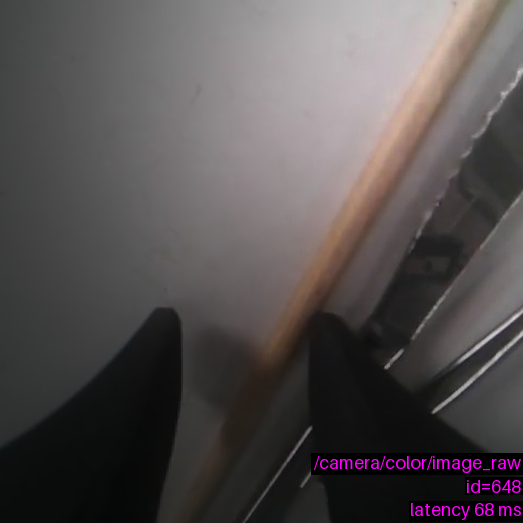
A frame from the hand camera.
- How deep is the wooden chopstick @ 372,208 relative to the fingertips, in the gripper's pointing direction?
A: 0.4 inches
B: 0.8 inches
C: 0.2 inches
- B
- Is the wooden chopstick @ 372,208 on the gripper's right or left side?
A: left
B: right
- B
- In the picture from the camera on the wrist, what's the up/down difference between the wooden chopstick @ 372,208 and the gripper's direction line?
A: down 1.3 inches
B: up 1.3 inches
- B
